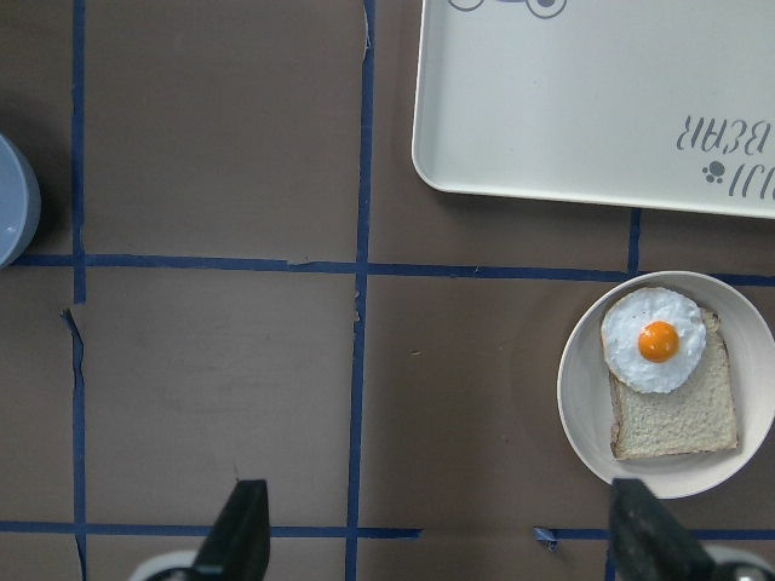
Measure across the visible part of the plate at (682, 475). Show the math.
Physical span ≈ 20.0 cm
Edge pixels: (666, 271), (666, 498)
Apparent span = 498 − 271 = 227 px
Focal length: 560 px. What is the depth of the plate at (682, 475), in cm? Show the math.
Depth = focal length × physical span / apparent span = 560 × 20.0 / 227 = 49.3 cm
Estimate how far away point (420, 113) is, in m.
0.475
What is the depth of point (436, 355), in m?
0.499
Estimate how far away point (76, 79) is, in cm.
46.8
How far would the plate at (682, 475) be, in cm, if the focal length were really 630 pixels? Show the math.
Depth = focal length × physical span / apparent span = 630 × 20.0 / 227 = 55.5 cm
